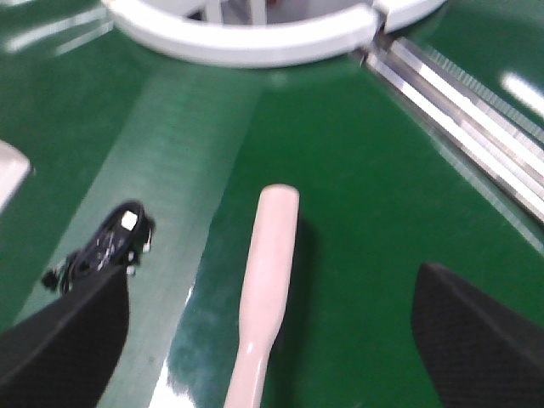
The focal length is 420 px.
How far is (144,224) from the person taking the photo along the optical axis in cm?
43.6

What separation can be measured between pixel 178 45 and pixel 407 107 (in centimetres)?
31.8

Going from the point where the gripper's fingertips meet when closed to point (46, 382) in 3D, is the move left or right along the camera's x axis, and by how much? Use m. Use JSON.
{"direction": "left", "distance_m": 0.041}

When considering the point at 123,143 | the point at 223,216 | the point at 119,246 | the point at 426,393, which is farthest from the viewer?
the point at 123,143

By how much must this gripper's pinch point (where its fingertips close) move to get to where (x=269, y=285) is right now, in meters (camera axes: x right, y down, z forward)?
(-0.002, 0.047, 0.219)

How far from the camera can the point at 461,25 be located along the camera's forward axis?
60.9cm

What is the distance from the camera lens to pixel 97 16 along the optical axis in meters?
0.657

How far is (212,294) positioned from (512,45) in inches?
20.36

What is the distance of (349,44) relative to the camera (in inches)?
22.92

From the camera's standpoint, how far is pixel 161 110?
53.4 cm

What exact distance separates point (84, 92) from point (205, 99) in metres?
0.163

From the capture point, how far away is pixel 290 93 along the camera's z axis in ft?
1.774

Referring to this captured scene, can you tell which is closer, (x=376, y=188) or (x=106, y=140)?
(x=376, y=188)

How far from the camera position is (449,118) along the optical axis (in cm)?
50.8

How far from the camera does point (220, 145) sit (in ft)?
1.632

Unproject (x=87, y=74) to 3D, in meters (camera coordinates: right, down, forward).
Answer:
(-0.251, -0.158, 0.579)

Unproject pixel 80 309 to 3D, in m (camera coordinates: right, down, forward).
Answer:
(-0.041, 0.026, 0.090)

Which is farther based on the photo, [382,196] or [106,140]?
[106,140]

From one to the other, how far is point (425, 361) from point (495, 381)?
3.0 cm

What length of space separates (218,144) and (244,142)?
31mm

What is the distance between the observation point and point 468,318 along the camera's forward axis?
0.091 meters

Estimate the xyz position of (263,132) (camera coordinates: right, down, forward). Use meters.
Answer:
(-0.011, -0.070, 0.506)

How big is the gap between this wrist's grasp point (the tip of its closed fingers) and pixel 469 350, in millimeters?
52

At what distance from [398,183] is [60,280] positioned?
35.9 centimetres

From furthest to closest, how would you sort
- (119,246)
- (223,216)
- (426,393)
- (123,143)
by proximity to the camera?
(123,143) > (223,216) > (119,246) > (426,393)

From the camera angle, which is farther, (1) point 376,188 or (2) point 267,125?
(2) point 267,125

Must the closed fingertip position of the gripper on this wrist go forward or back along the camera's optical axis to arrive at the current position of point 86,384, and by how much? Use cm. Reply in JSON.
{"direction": "back", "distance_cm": 2.7}
